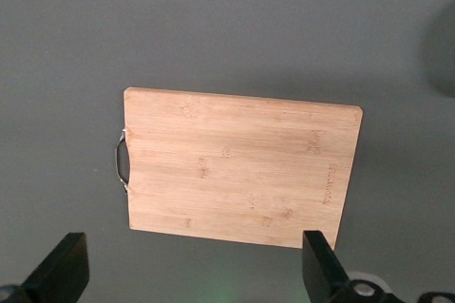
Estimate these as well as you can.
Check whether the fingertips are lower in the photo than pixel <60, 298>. no
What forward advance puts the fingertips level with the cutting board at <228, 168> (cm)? 37.7
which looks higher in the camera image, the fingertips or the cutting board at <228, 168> the cutting board at <228, 168>
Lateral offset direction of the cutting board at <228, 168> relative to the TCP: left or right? right
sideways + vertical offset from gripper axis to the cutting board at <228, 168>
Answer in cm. 2.3 right, 4.8 down
